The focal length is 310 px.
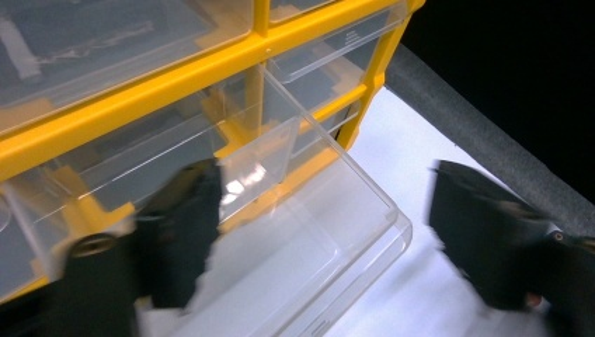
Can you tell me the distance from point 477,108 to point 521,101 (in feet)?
0.550

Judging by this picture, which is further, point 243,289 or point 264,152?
point 243,289

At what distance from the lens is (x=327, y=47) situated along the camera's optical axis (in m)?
0.180

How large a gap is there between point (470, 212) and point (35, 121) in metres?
0.143

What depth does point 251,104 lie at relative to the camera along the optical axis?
18.8 centimetres

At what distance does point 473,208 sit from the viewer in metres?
0.079

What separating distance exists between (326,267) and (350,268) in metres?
0.202

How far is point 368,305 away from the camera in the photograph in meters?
0.298

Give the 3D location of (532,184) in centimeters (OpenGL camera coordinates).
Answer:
(87.8, -5.9, -112.9)

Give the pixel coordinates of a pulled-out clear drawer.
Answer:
[337,211]

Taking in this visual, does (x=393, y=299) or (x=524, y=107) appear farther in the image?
(x=524, y=107)

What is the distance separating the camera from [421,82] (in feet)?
4.325

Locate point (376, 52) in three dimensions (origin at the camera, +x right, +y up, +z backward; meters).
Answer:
(0.065, 0.095, -0.248)

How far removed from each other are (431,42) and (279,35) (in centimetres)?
129.9

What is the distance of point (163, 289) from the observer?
0.069 metres

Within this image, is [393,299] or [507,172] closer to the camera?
[393,299]

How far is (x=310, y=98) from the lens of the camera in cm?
23.1

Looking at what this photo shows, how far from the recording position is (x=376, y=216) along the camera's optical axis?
0.144 metres
